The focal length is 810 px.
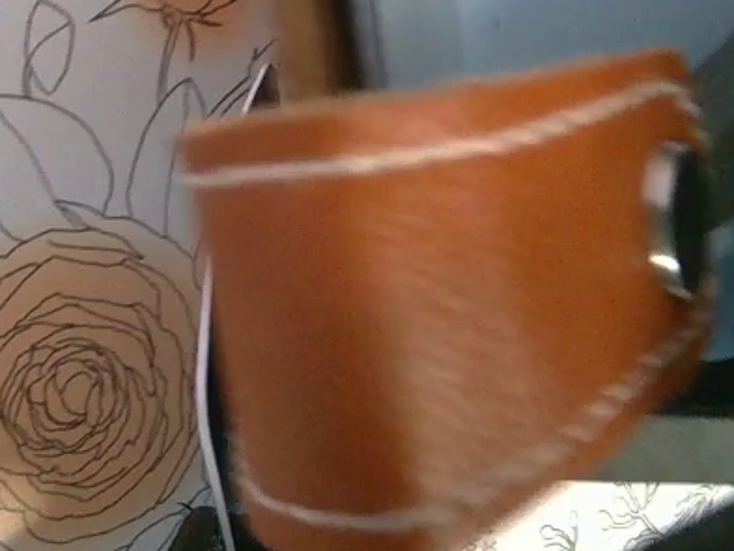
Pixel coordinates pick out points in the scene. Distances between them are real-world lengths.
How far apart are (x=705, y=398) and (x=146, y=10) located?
83mm

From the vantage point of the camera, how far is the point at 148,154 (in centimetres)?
9.6

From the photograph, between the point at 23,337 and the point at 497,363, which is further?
the point at 23,337

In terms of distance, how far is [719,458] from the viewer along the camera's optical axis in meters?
0.105

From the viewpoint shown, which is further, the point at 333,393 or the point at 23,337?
the point at 23,337

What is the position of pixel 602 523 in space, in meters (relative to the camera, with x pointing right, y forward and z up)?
(0.045, 0.169, -0.049)

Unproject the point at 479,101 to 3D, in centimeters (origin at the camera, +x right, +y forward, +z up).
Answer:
(0.6, 4.7, 1.0)

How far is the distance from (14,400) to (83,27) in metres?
0.044

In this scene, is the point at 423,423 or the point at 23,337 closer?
the point at 423,423

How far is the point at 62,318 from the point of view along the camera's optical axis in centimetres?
9.0

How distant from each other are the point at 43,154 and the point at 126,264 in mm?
17

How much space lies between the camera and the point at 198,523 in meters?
0.085

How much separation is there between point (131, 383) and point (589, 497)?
0.103 m

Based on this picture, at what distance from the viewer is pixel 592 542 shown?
16.7cm

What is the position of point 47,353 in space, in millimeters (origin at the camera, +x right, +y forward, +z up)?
(-37, 89, -9)

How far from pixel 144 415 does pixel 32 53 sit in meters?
0.046

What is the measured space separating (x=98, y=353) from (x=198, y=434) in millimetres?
19

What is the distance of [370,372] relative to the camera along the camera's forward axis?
0.161 feet

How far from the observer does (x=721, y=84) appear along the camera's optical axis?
9.5 centimetres

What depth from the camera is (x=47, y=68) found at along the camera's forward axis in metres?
0.087

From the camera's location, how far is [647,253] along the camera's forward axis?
5.7cm
